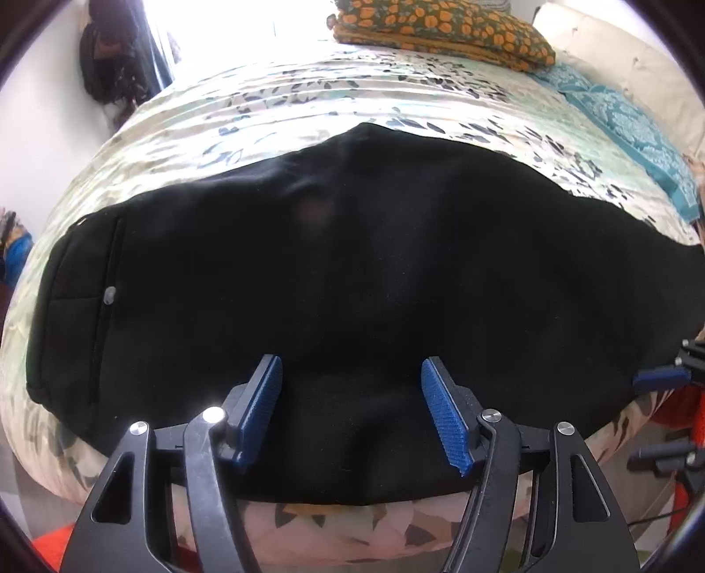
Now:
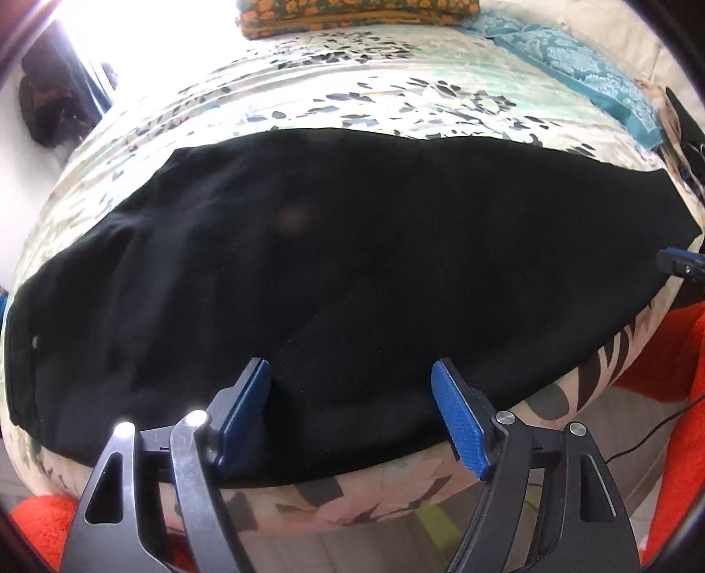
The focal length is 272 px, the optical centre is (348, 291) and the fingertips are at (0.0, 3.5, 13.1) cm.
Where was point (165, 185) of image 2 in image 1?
[352, 154]
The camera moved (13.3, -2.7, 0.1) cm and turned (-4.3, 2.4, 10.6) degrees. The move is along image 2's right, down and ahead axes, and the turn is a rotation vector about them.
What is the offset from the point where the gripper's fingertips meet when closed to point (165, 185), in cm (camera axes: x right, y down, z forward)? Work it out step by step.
Match in image 1: (352, 154)
Lens distortion: too large to triangulate
Estimated depth ≈ 17.3 cm
Right of the camera ≈ -15.0 cm
Down from the camera ≈ -8.7 cm
From the fingertips = (right, down, depth) − fingertips = (-15.0, -8.7, 17.3) − (0.0, 3.5, 13.1) = (-15.0, -12.2, 4.2) cm
Would closing now pinch that exact spot? no
